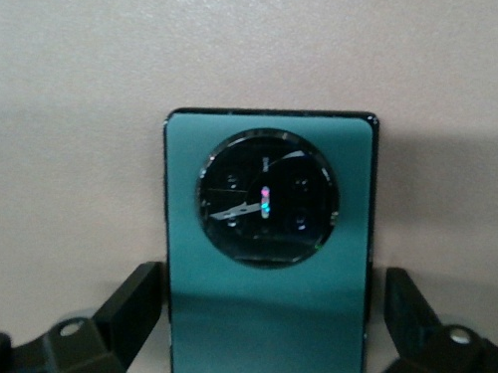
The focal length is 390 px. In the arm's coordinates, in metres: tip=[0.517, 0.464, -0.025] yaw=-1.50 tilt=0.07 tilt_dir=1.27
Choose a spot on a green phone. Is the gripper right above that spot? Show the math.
Green phone: pixel (267, 244)
Where the gripper would land: (275, 275)
Gap right in the image ≈ 0.002 m
Gap up in the image ≈ 0.028 m
Image right, in the arm's axes = (cos(yaw), sin(yaw)) = (cos(-1.50), sin(-1.50)) = (0.071, -0.997)
Image up, in the arm's axes = (-sin(yaw), cos(yaw)) = (0.997, 0.071)
Move = gap right · image right + gap up · image up = 0.002 · (0.071, -0.997) + 0.028 · (0.997, 0.071) = (0.028, 0.000) m
Goal = tip + move = (0.517, 0.464) + (0.028, 0.000) = (0.545, 0.464) m
Distance to move = √(0.028² + 0.000²) = 0.028 m
Lined up (within 0.02 m)? 0.028 ≥ 0.02, so no
